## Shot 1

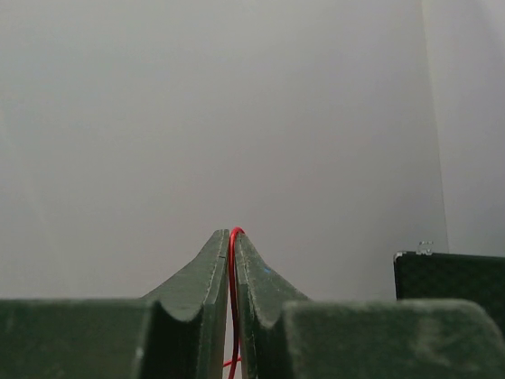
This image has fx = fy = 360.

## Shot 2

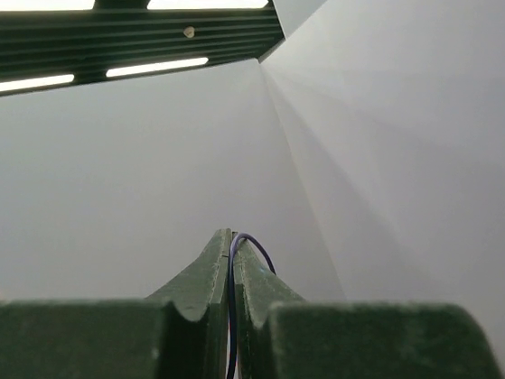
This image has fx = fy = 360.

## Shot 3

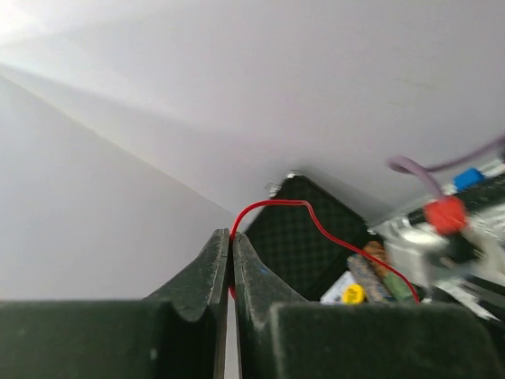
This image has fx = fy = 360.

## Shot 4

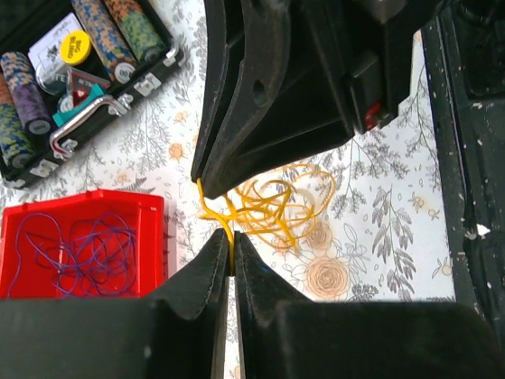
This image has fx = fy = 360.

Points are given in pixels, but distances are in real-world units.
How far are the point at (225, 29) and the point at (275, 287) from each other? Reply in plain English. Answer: Best guess: 94 millimetres.
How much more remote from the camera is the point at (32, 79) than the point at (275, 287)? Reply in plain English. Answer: I'd say 406 millimetres.
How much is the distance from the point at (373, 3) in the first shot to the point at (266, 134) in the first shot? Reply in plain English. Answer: I'd say 344 millimetres.
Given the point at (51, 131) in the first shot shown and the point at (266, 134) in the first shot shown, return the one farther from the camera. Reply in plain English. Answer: The more distant is the point at (266, 134) in the first shot shown.
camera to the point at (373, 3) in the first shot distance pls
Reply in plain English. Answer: Close to 710 millimetres.
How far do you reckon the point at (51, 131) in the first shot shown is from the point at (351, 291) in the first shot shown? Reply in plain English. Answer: Best guess: 675 millimetres.
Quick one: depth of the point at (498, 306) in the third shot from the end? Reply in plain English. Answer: Looks like 639 millimetres.
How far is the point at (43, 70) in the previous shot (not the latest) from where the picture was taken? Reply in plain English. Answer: It's roughly 714 millimetres from the lens.
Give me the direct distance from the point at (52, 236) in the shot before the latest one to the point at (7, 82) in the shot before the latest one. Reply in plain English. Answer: Somewhere around 380 millimetres.
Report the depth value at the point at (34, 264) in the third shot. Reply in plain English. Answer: I'd estimate 643 millimetres.
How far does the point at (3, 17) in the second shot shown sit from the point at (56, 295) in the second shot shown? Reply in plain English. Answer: I'd say 2394 millimetres.
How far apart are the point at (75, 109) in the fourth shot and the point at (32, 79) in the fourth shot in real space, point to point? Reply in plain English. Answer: It's about 98 millimetres.
